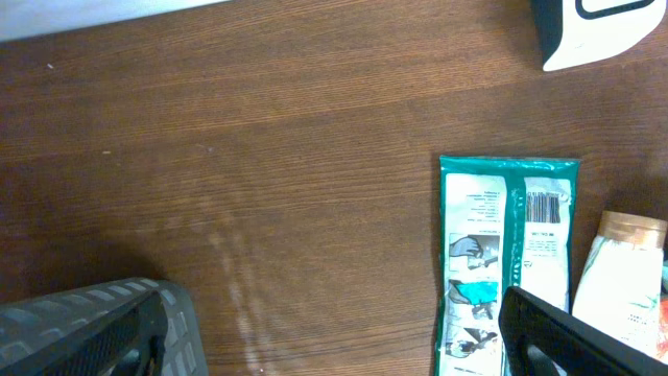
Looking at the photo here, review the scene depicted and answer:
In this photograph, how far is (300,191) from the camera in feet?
1.246

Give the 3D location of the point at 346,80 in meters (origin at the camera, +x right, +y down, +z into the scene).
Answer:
(0.011, -0.121, 0.381)

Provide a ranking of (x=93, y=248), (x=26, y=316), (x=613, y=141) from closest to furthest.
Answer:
1. (x=26, y=316)
2. (x=613, y=141)
3. (x=93, y=248)

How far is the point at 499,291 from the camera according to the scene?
345mm

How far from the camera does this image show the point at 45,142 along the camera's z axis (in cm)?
40.4

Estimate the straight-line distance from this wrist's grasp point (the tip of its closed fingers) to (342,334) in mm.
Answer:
303

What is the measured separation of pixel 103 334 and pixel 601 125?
452 mm

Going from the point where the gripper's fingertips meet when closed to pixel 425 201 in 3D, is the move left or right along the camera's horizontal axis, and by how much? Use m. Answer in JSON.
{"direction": "right", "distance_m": 0.098}

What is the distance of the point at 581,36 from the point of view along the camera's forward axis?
31.0cm

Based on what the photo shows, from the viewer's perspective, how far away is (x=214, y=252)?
15.11 inches

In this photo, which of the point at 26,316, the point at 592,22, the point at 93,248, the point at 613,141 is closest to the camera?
the point at 26,316

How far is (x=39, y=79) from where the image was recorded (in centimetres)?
40.7

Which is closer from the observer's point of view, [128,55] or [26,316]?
[26,316]

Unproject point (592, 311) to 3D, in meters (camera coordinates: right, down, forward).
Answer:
(0.251, 0.120, 0.328)

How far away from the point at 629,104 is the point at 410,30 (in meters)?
0.247

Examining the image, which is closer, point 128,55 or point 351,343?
point 351,343

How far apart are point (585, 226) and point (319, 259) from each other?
286 mm

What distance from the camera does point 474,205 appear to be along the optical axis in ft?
1.144

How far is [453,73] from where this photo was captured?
37.2 centimetres

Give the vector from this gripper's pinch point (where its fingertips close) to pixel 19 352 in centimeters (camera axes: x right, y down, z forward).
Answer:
(-17.3, 5.6, 9.0)

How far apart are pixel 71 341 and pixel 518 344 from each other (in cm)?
10.1

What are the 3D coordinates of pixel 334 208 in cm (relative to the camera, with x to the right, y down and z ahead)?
(-0.1, 2.1, 37.6)

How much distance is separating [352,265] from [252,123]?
19.5 centimetres

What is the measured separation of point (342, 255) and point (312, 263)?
0.114 ft

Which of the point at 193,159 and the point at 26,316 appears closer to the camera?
the point at 26,316

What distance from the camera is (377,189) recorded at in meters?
0.374

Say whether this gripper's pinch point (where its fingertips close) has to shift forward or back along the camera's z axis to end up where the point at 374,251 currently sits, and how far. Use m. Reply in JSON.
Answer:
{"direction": "forward", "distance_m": 0.276}
